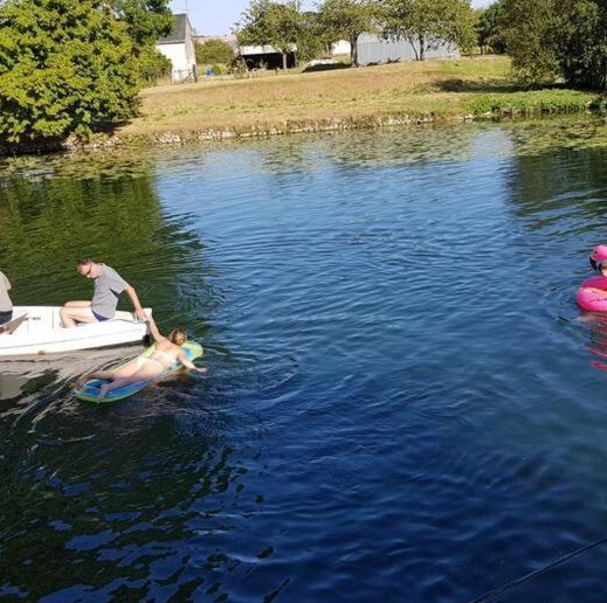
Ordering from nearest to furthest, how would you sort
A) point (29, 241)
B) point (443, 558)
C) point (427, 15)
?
point (443, 558)
point (29, 241)
point (427, 15)

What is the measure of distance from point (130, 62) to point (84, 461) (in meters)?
41.3

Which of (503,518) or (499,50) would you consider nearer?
(503,518)

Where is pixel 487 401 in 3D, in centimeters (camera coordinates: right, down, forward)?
(258, 140, 1054)

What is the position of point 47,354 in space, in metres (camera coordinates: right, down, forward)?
(-4.79, 1.00, 14.43)

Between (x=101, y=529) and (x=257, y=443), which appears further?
(x=257, y=443)

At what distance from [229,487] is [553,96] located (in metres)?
43.3

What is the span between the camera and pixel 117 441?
35.2 feet

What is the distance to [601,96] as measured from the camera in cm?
4682

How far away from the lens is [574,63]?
51.2 metres

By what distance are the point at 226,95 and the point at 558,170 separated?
35.8 metres

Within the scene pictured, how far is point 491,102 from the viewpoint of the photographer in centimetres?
4615

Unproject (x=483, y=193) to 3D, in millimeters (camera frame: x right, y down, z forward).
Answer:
(5814, -3486, 24460)

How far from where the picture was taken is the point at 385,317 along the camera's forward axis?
47.6ft

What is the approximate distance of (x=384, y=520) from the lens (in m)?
8.11

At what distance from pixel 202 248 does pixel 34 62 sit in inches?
1107

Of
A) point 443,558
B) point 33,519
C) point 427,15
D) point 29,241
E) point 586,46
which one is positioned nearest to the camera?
point 443,558

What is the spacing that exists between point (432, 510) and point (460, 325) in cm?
594

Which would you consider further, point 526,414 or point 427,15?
point 427,15

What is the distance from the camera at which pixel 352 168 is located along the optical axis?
31.5 meters

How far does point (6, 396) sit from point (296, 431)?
548 cm

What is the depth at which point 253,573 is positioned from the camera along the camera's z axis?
24.8 feet

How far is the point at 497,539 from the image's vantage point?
24.7 feet
